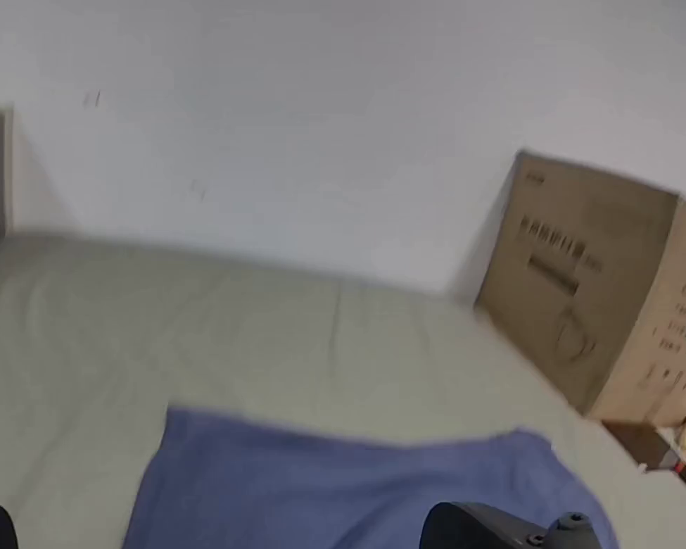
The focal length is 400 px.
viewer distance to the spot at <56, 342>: 0.503 m
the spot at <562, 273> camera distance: 0.958 m
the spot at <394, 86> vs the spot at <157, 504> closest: the spot at <157, 504>
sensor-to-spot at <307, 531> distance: 0.355 m
